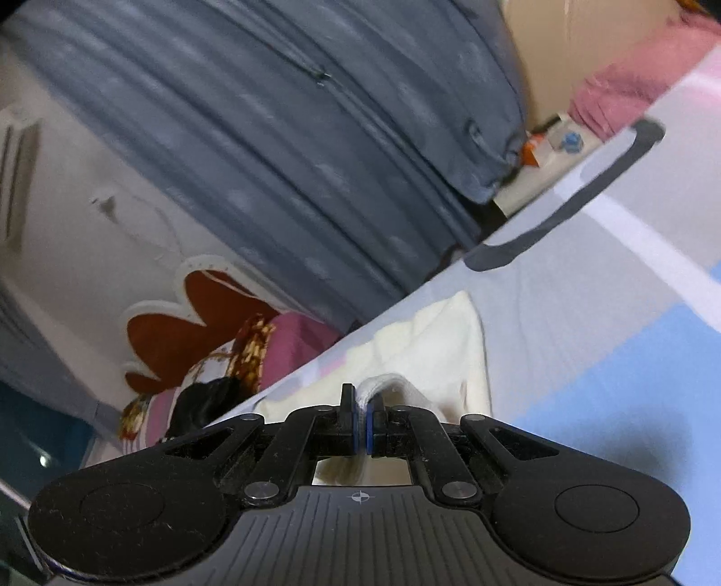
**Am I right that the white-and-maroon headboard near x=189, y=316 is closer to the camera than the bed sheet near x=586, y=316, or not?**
no

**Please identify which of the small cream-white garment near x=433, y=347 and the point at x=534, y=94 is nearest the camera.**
the small cream-white garment near x=433, y=347

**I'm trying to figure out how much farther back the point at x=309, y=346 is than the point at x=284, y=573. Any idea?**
132.0 cm

